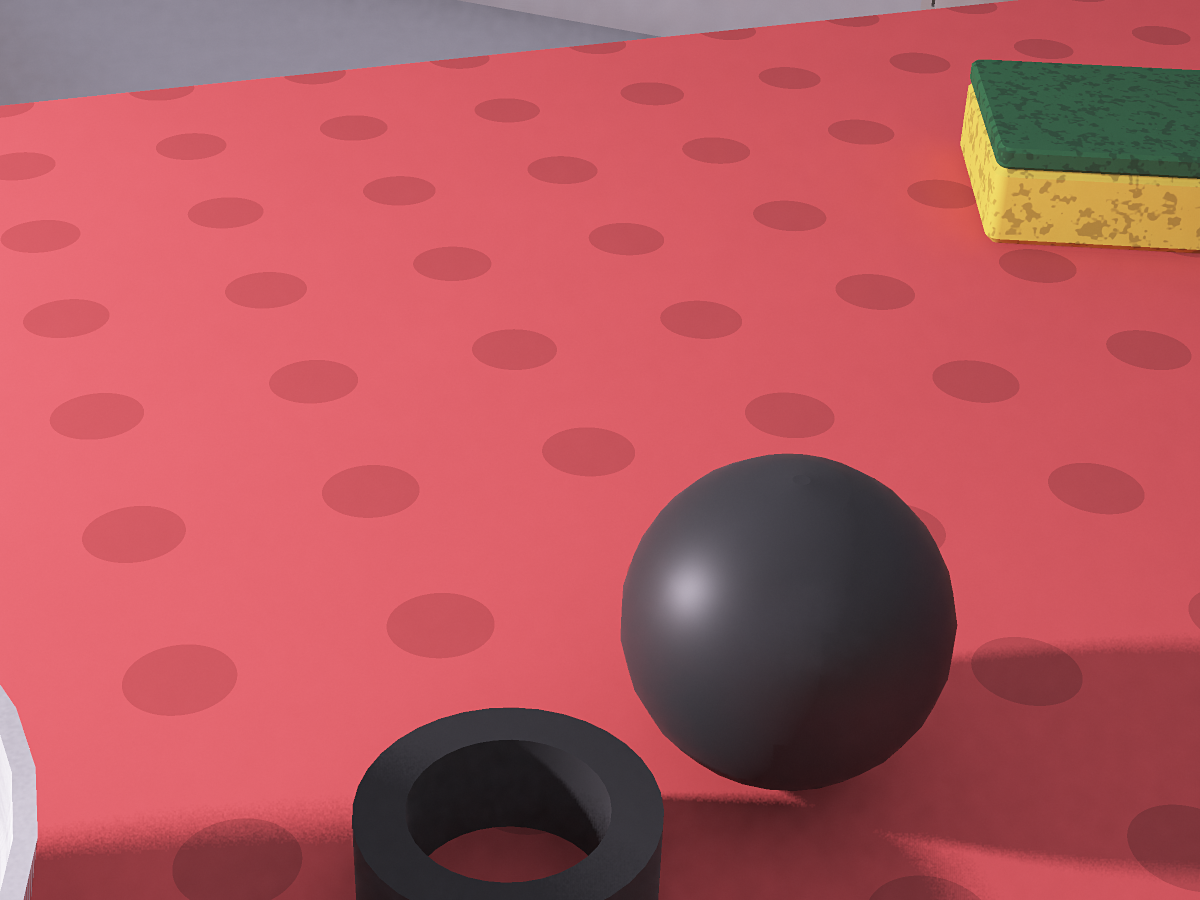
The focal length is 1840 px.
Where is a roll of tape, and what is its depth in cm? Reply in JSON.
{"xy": [507, 789], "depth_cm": 30.4}
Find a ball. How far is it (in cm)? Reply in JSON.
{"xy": [788, 622], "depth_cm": 28.5}
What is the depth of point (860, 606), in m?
0.29
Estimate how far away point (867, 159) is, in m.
0.56
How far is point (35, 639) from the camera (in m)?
0.35
